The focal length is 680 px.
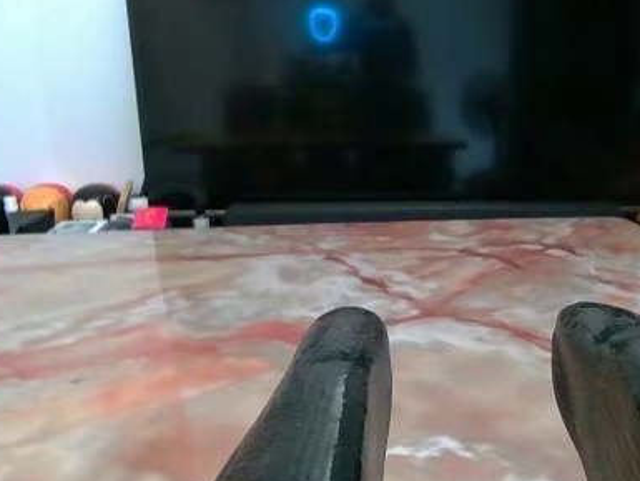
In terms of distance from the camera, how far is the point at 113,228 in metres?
1.245

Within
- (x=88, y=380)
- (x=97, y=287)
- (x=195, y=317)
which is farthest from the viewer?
(x=97, y=287)

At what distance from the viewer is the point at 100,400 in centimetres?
38.8

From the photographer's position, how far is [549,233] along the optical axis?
71.6 cm

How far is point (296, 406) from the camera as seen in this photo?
0.228 feet

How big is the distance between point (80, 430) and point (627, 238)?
1.885 ft

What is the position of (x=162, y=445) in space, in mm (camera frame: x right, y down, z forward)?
(-77, 101, 333)

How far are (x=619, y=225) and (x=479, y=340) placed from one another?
411 millimetres

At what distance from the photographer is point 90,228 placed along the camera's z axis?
1246 mm

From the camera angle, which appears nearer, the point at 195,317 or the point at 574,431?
the point at 574,431

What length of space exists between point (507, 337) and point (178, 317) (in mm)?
243

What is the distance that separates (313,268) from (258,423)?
1.791ft

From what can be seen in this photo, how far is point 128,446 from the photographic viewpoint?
334 millimetres

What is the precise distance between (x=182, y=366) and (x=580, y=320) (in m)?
0.361

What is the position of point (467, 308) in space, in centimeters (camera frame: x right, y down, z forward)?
(11.1, 5.1, 49.2)

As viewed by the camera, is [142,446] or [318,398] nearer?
[318,398]

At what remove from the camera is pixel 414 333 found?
0.449 m

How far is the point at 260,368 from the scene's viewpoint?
411 millimetres

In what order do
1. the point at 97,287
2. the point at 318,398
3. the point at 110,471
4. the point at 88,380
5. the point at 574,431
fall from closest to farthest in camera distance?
the point at 318,398, the point at 574,431, the point at 110,471, the point at 88,380, the point at 97,287

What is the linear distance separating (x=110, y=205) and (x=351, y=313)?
1387 mm

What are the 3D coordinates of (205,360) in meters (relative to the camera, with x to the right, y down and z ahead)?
(-0.072, 0.076, 0.429)

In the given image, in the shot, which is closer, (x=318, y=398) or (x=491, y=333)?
(x=318, y=398)

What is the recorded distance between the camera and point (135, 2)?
1250 mm
